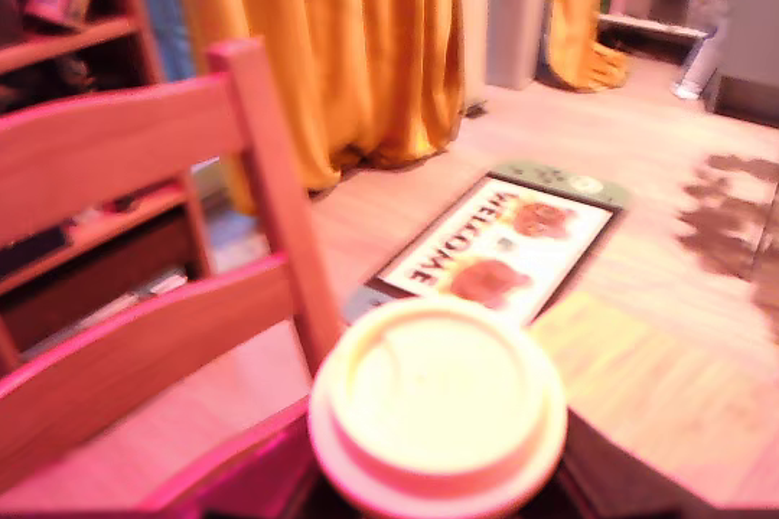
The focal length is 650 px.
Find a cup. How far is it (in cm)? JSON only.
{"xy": [437, 414], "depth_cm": 8.9}
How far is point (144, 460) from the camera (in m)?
1.23
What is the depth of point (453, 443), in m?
0.09
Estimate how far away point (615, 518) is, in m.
0.07
